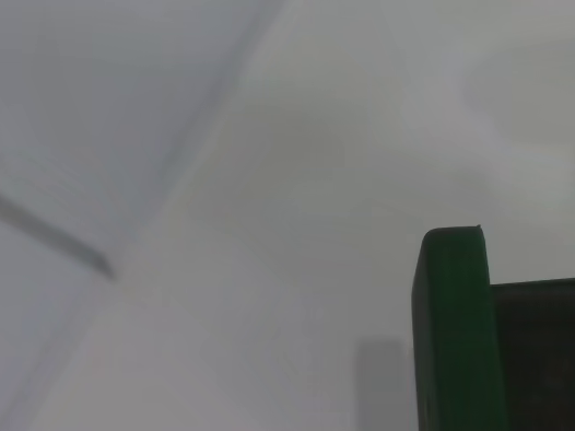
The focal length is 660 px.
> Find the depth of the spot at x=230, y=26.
It's roughly 16.9in from the lens.
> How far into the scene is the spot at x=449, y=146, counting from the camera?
About 14.3in.
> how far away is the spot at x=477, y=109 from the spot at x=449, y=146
It comes to 1.0in.
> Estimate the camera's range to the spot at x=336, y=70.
Looks like 16.0in.
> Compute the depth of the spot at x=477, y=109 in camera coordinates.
About 14.4in.
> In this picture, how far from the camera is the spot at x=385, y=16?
16.1in.
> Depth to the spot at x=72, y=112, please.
It's about 15.7in away.
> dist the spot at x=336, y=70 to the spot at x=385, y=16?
Just about 1.8in.
